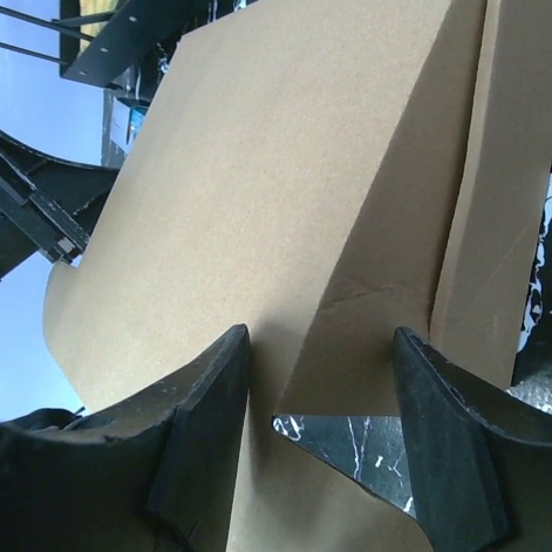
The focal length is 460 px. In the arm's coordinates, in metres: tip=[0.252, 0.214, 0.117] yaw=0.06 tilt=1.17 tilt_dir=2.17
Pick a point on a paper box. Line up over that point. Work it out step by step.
Paper box: at (332, 183)
Going straight down, the gripper lands at: (322, 335)
Error right in the picture ≈ 0.003 m
Error up in the picture ≈ 0.049 m
Picture right, in the arm's axes = (cos(yaw), sin(yaw)) = (cos(0.06), sin(0.06)) = (0.998, 0.060)
Picture up, in the arm's axes = (-sin(yaw), cos(yaw)) = (-0.060, 0.998)
Move = error right × picture right + error up × picture up = 0.003 × (0.998, 0.060) + 0.049 × (-0.060, 0.998) = (0.000, 0.049) m
Goal = tip + move = (0.252, 0.214) + (0.000, 0.049) = (0.252, 0.263) m
Distance to move = √(0.000² + 0.049²) = 0.049 m
Lined up before the move (within 0.02 m)? 0.049 ≥ 0.02, so no
